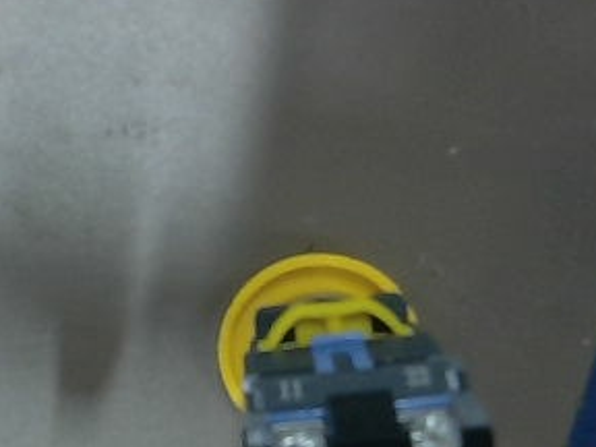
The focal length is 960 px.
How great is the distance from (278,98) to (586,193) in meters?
0.062

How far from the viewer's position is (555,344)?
7.86 inches

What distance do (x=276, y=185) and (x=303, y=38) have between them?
1.12 inches

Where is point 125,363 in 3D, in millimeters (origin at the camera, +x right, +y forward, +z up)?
(-35, 192, -28)

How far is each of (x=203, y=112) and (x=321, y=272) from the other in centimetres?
3.8

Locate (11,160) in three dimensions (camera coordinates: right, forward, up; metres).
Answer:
(-0.055, 0.181, 0.012)

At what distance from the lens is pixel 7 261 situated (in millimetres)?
185

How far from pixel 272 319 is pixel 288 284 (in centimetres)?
3.4

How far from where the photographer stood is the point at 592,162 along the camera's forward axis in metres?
0.192

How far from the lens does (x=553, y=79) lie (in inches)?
7.38

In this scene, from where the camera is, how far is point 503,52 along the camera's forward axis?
0.608 feet

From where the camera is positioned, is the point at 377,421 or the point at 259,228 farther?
the point at 259,228

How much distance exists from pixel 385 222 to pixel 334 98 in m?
0.026

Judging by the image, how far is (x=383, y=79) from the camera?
0.184 m

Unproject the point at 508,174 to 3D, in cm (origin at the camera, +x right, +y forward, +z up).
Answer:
(4.0, 19.1, 0.9)

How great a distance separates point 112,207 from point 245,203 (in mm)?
26

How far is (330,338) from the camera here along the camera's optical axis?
0.144 meters

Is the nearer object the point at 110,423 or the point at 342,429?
the point at 342,429

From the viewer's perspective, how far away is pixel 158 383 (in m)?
0.194

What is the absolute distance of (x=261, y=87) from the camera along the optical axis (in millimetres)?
183
